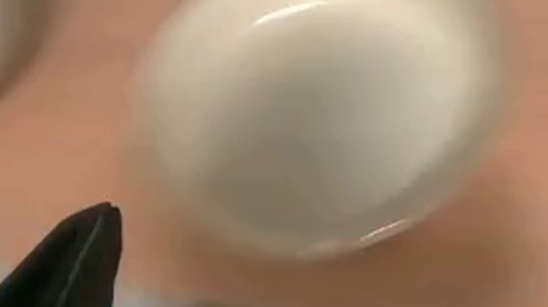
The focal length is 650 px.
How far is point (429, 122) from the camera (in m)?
0.263
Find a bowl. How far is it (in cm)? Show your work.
Pixel: (321, 90)
Edges: (150, 157), (500, 34)
Size in the image = √((500 − 150)² + (157 − 34)²) = 371 px
Physical size ≈ 14.5 cm
Depth = focal length × physical size ÷ size in the image = 650 × 14.5 ÷ 371 = 25.4 cm
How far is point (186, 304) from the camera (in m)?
0.259
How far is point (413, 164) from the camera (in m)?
0.258
